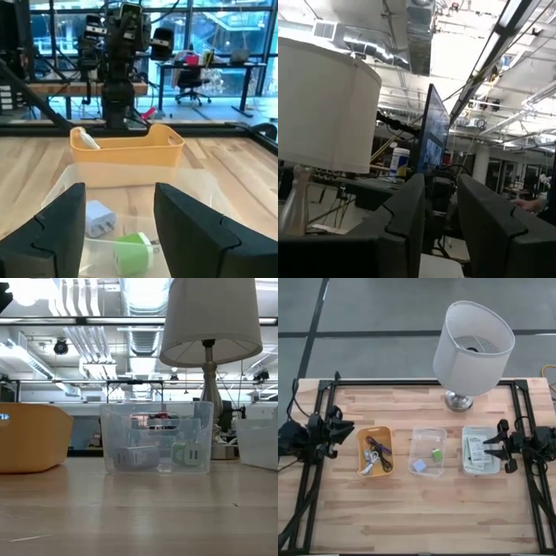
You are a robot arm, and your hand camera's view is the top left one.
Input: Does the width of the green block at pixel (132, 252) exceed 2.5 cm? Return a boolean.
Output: True
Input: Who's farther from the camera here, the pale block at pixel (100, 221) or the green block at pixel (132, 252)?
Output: The pale block
